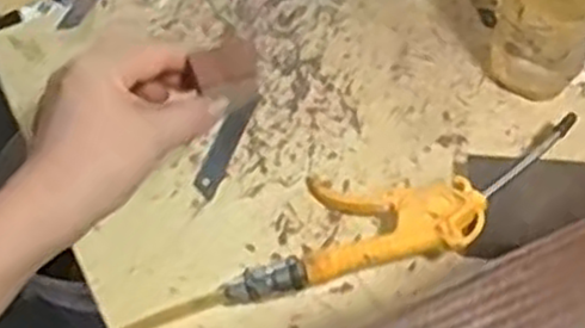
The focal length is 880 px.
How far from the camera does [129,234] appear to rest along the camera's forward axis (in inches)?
24.53

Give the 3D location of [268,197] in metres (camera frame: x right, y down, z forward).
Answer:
(-0.017, 0.024, 0.629)

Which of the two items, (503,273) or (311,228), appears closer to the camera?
(503,273)

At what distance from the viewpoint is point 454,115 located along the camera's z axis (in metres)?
0.658

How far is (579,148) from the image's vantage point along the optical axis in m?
0.639

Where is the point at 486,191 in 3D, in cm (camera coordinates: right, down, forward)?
(13.2, 1.9, 58.9)

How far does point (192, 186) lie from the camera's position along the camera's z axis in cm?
63.5

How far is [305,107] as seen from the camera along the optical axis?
26.19 inches

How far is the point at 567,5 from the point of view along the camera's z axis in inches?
22.79

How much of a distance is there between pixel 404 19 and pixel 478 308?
40.3 centimetres

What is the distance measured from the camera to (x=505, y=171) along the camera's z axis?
60.2cm

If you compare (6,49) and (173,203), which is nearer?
(173,203)

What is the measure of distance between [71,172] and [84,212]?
2.2cm

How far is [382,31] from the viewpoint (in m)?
0.699

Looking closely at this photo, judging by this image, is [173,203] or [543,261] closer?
[543,261]

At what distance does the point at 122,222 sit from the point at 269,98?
0.141m

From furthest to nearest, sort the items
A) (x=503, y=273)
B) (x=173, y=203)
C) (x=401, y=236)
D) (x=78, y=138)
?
1. (x=173, y=203)
2. (x=401, y=236)
3. (x=78, y=138)
4. (x=503, y=273)

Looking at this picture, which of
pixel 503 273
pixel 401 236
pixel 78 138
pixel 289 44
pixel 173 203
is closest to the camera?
pixel 503 273

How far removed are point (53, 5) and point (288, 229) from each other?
28.5 cm

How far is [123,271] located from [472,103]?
282 millimetres

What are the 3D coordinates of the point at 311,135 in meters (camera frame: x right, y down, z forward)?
(0.014, -0.021, 0.654)

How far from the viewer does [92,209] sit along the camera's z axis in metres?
0.454

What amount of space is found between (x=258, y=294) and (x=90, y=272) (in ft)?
0.395
